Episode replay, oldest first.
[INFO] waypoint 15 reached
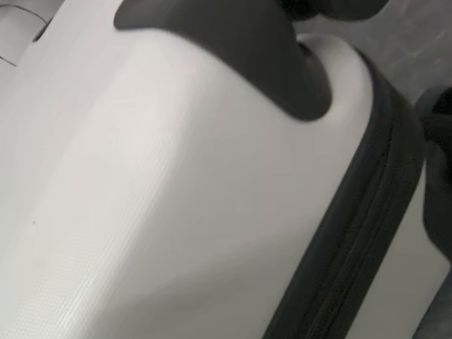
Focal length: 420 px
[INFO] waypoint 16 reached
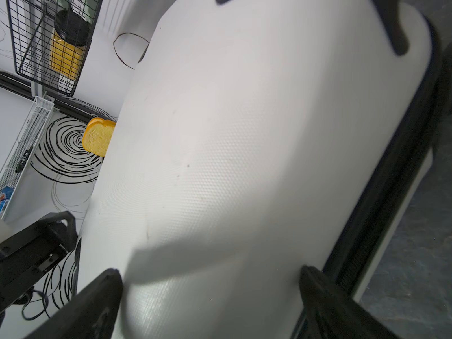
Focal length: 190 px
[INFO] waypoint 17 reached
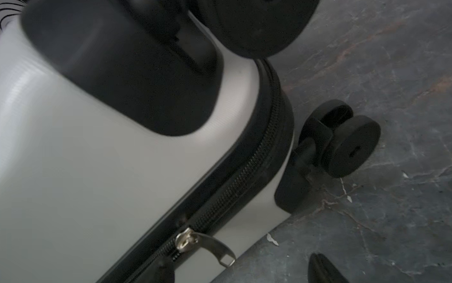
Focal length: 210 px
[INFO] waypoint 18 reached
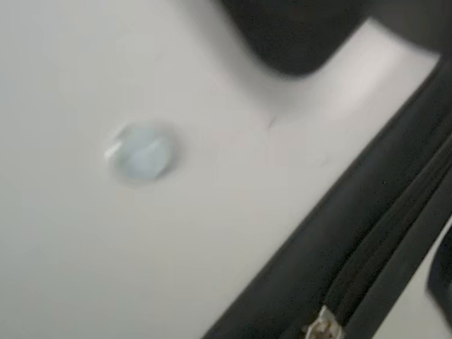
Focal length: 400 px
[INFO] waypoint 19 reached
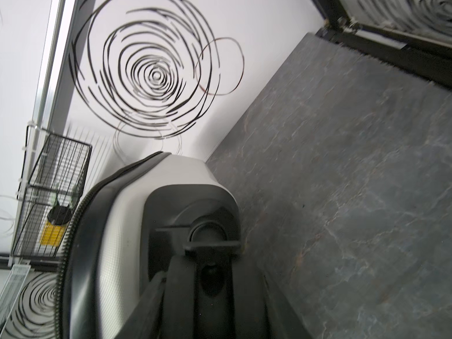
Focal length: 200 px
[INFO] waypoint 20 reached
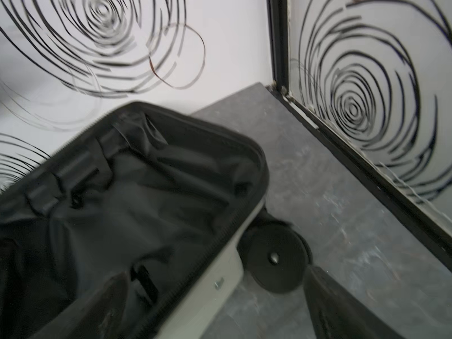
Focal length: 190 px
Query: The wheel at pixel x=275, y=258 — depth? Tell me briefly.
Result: Close to 18.1 cm.
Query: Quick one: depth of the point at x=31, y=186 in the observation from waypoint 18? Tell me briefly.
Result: Maybe 7.8 cm.
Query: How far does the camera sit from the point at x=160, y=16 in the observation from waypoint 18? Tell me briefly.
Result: Estimated at 7.6 cm.
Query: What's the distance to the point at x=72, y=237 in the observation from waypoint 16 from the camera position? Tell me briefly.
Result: 29.6 cm, roughly.
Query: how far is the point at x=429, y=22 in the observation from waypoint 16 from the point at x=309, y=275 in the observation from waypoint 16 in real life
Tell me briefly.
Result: 12.2 cm
